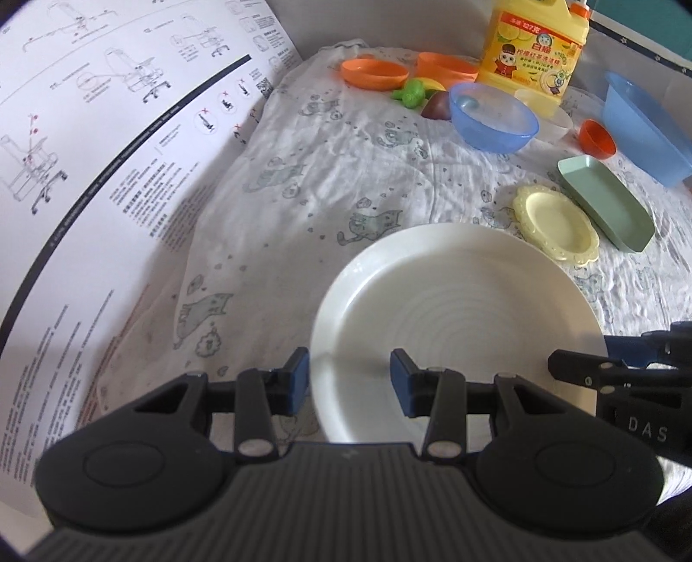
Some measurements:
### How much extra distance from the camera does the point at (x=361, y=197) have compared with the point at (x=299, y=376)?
Approximately 0.135 m.

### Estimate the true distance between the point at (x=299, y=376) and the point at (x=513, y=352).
Approximately 0.127 m.

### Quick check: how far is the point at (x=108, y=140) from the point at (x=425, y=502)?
Approximately 0.311 m.

